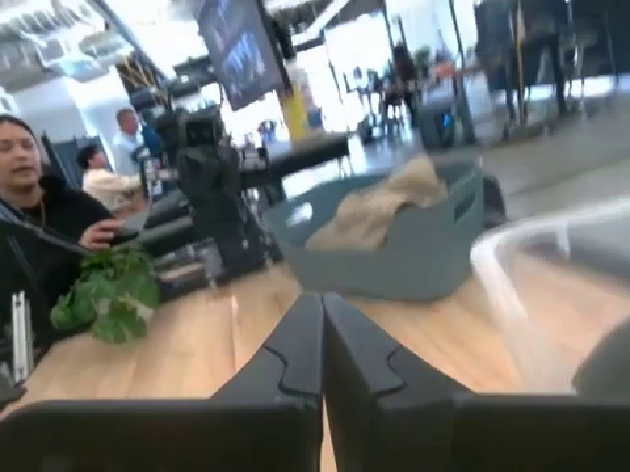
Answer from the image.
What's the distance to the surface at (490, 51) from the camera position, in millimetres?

4782 millimetres

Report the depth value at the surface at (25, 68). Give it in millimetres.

4287 millimetres

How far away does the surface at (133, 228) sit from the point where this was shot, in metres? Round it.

1.08 metres

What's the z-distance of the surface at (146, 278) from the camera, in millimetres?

646 millimetres

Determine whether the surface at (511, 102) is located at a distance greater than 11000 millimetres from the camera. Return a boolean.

false

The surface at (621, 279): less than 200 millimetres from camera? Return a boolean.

false

